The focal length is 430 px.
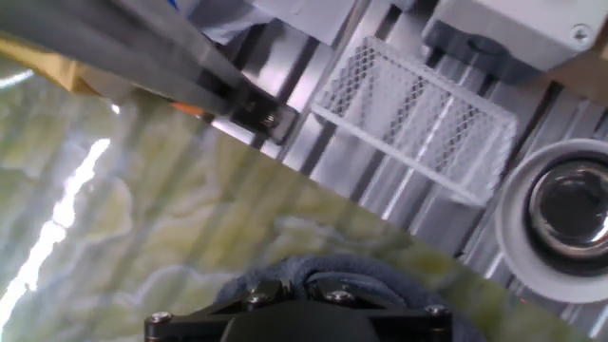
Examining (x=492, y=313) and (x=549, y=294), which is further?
(x=492, y=313)

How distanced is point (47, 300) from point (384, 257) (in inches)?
9.46

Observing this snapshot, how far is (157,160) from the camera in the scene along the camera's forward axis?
11.97 inches

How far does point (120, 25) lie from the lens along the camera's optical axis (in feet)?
0.431

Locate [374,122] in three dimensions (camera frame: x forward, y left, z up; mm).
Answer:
(296, -47, 31)

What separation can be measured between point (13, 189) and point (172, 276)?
131 mm

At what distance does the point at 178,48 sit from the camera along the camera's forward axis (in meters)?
0.168

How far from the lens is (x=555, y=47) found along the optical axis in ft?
0.718

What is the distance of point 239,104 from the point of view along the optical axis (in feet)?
0.874

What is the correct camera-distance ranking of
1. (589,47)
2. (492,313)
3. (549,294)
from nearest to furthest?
(589,47) < (549,294) < (492,313)

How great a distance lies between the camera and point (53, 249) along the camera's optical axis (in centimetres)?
30.7

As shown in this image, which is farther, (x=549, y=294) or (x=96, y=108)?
(x=96, y=108)

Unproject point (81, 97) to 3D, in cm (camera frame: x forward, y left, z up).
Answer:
(30.7, 16.1, 5.0)

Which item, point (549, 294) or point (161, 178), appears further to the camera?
point (161, 178)

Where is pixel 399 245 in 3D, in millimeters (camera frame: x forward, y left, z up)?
(294, -63, -53)

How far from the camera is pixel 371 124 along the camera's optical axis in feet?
0.971

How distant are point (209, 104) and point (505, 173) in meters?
0.201

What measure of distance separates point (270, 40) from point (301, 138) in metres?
0.072

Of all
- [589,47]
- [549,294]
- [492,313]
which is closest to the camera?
[589,47]

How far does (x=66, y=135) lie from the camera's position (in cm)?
30.8

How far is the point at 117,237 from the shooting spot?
0.305 metres

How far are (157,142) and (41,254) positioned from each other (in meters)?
0.115

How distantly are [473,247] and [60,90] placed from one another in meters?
0.309
